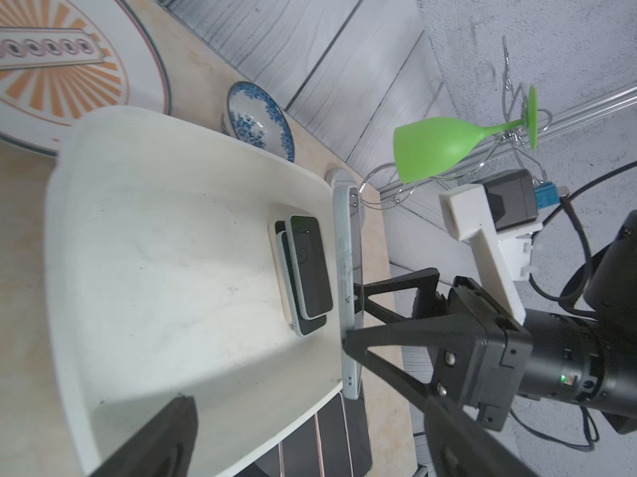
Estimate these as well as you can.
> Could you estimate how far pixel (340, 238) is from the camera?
177 millimeters or so.
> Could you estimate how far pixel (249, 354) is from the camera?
317 millimeters or so.
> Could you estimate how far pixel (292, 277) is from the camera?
382 millimeters or so.
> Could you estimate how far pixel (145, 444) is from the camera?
63 millimeters or so.
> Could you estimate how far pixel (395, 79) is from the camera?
527 millimeters or so.
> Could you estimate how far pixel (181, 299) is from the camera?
265 millimeters or so.
